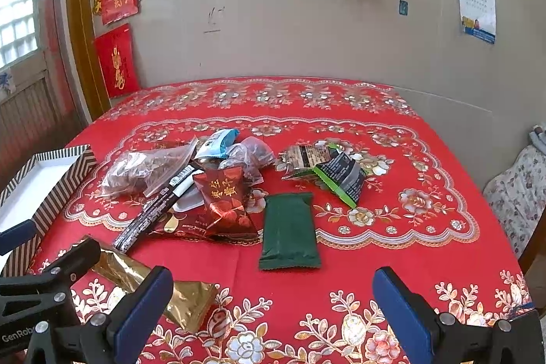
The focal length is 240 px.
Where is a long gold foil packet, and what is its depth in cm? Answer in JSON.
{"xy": [190, 304], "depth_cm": 15.4}
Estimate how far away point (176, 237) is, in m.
0.224
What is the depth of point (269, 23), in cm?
54.1
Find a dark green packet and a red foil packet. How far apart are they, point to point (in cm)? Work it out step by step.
Dark green packet: at (288, 233), depth ≈ 21.7 cm
Red foil packet: at (226, 204), depth ≈ 22.0 cm
Gap in the image plane ≈ 6.3 cm
Depth gap = 22.0 − 21.7 = 0.3 cm
Total distance = √(gap in the image plane² + depth gap²) = √(6.3² + 0.3²) = 6.3 cm
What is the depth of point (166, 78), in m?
0.659
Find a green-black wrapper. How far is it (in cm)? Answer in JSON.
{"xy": [337, 173], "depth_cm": 24.9}
